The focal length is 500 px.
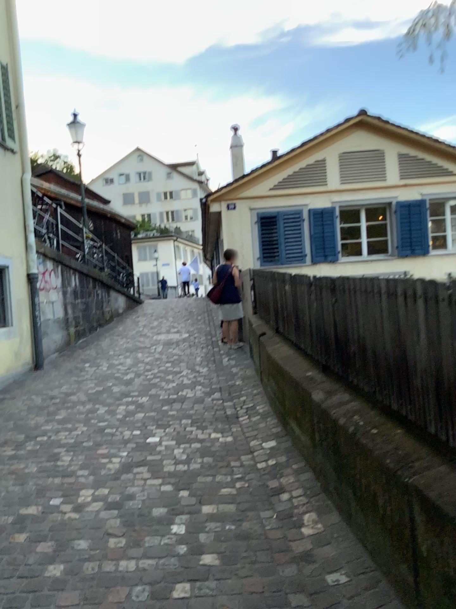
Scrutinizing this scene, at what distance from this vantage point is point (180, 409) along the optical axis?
16.1 feet

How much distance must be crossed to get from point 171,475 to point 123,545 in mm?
835

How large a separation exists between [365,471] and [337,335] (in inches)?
35.9

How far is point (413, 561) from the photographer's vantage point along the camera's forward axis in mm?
1812

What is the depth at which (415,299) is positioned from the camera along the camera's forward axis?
1.90 m

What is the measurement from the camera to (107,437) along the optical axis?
4.19 metres

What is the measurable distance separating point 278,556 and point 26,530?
1.37 m

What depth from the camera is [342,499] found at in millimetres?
2600

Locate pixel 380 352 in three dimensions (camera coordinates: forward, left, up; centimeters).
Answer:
(231, -70, -25)

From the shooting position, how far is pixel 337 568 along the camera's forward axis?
2254 millimetres

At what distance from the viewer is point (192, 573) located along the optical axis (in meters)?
2.31

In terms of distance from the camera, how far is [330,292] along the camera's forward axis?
9.82ft

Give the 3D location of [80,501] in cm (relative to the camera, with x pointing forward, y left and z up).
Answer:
(305, 89, -124)

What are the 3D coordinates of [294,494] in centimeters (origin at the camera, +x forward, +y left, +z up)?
(299, -40, -117)

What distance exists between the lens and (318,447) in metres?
3.07
